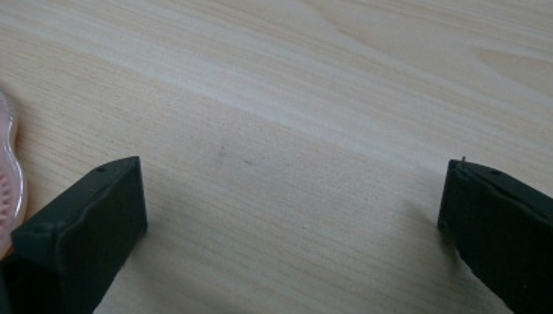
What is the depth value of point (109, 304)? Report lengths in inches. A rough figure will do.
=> 3 in
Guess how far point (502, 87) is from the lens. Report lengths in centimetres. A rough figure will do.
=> 13 cm
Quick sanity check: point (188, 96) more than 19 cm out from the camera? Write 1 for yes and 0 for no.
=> 0
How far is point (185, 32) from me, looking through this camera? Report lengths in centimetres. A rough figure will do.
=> 13 cm
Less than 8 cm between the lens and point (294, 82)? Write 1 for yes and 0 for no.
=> 0
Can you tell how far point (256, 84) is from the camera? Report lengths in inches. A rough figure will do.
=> 5 in
